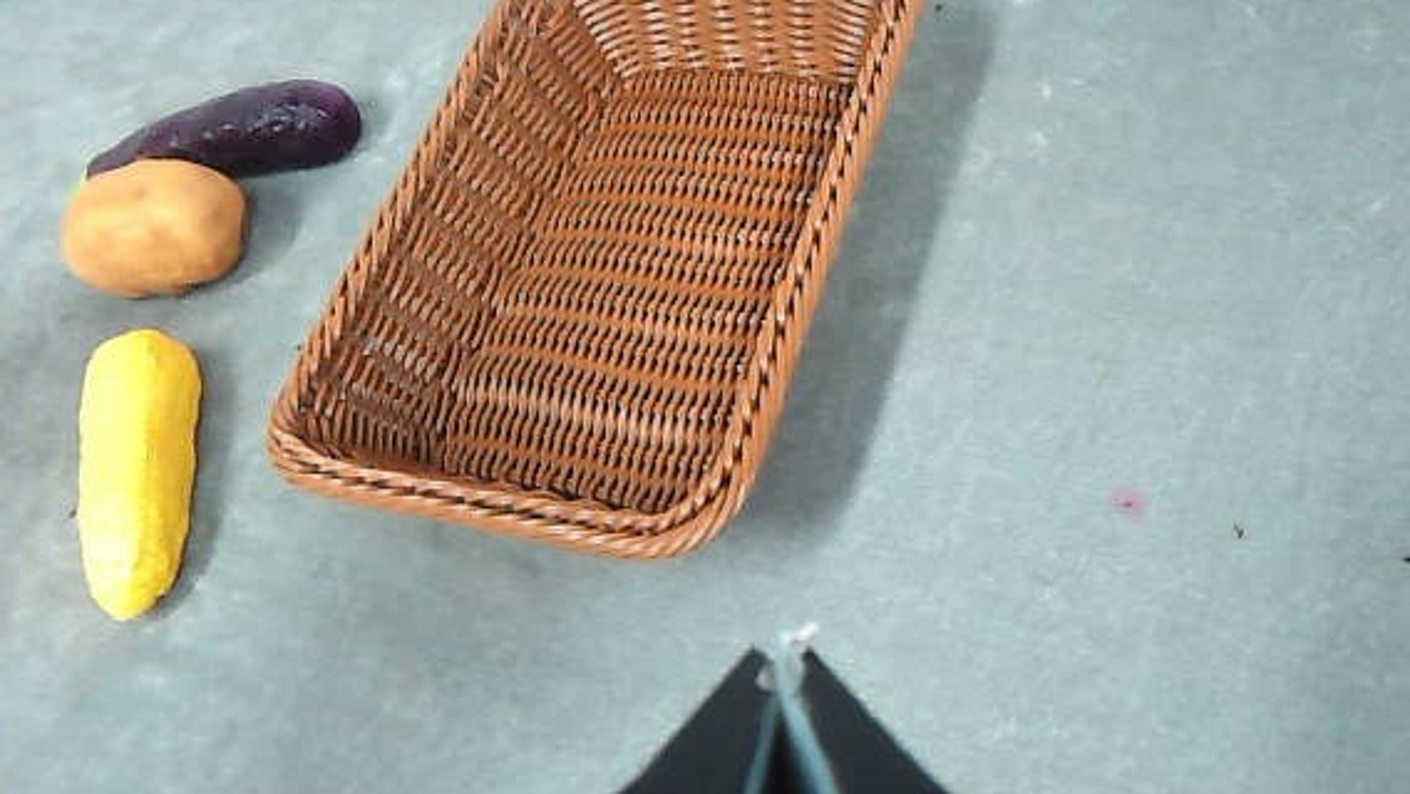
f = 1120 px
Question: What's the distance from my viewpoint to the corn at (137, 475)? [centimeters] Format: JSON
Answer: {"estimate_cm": 45.6}

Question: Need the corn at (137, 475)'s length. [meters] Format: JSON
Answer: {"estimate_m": 0.126}

